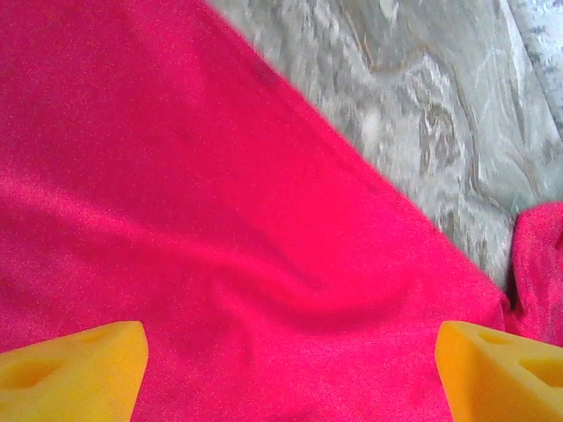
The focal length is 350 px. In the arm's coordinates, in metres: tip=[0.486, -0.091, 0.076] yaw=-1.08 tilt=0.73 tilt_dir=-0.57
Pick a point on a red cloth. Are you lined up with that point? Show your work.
Red cloth: pixel (180, 197)
Where the gripper would land, going straight down: (201, 285)
Gap right in the image: about -0.008 m
Gap up in the image: about 0.036 m
Image right, in the arm's axes = (cos(yaw), sin(yaw)) = (cos(-1.08), sin(-1.08)) = (0.471, -0.882)
Image up, in the arm's axes = (-sin(yaw), cos(yaw)) = (0.882, 0.471)
Move = gap right * image right + gap up * image up = -0.008 * (0.471, -0.882) + 0.036 * (0.882, 0.471) = (0.028, 0.024) m
Target = tip + move = (0.486, -0.091) + (0.028, 0.024) = (0.514, -0.067) m
Length of the move = sqrt(0.028^2 + 0.024^2) = 0.037 m
Lined up (within 0.02 m)? 0.037 >= 0.02, so no
